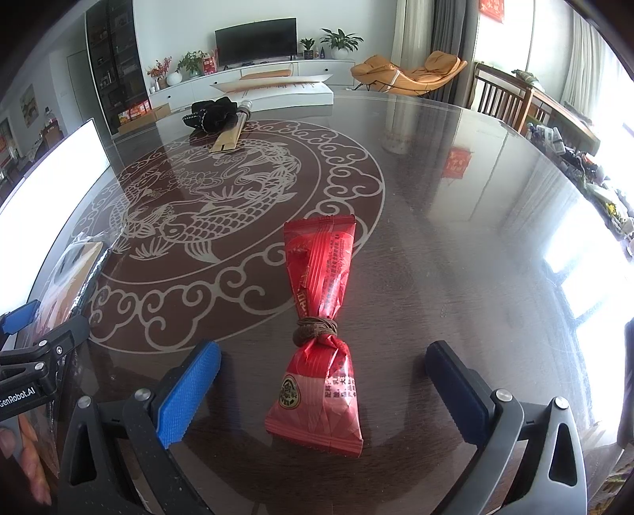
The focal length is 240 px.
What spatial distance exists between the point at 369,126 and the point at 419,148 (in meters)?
0.078

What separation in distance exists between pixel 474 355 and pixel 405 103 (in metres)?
0.472

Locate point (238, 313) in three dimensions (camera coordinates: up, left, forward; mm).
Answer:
(-23, 45, 127)

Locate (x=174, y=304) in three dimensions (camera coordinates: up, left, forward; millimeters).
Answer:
(-20, 89, 130)

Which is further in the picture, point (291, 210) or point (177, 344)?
point (291, 210)

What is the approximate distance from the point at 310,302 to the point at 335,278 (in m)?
0.017

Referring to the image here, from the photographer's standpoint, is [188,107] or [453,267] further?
[188,107]

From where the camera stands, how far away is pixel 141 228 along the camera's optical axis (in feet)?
0.560

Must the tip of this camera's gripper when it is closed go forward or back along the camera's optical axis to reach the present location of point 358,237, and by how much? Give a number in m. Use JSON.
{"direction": "forward", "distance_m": 0.031}

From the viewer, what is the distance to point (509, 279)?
14.0 centimetres

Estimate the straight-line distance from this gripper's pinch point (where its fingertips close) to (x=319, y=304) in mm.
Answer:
40

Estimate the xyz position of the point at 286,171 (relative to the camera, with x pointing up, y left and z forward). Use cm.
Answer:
(9.2, 3.1, 20.9)

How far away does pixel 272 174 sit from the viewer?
206mm

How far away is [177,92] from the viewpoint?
1890 mm

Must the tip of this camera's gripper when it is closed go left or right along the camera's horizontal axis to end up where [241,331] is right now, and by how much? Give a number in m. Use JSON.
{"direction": "left", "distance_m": 0.043}

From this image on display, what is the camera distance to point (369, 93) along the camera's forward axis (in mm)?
411

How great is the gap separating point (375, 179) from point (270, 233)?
10.7 centimetres

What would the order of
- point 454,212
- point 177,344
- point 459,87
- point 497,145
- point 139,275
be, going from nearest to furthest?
point 177,344 → point 139,275 → point 454,212 → point 497,145 → point 459,87

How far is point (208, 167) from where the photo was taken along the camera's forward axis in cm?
22.2

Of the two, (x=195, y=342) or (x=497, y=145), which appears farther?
(x=497, y=145)

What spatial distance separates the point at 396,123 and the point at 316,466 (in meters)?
0.387

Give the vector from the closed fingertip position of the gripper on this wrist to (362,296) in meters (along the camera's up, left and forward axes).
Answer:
(0.023, -0.022, 0.005)

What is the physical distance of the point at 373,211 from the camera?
17.6 cm

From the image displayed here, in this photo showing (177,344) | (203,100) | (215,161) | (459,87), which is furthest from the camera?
(203,100)

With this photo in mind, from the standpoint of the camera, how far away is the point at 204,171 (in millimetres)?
218

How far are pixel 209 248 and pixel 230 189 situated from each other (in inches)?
2.70

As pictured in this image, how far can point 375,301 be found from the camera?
5.20 inches
